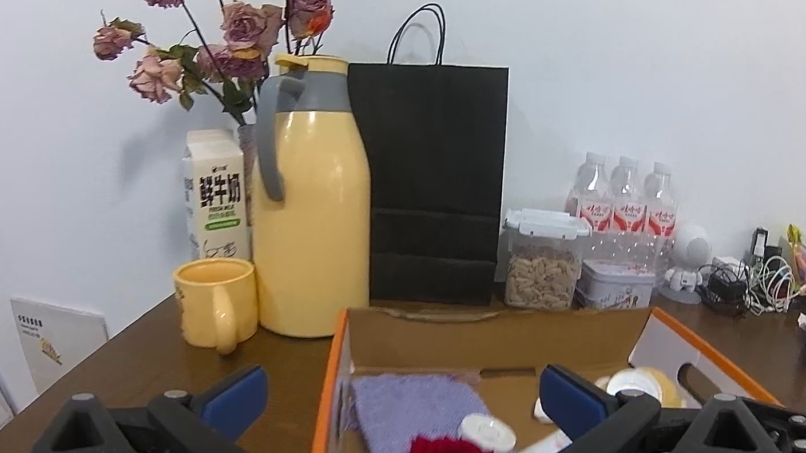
As a diptych made by cutting this image in two, which panel shows the part of the milk carton located at (214,181), right or left?
left
In which direction, left or right, would the yellow mug travel across the frame if it were taken away from the middle?
left
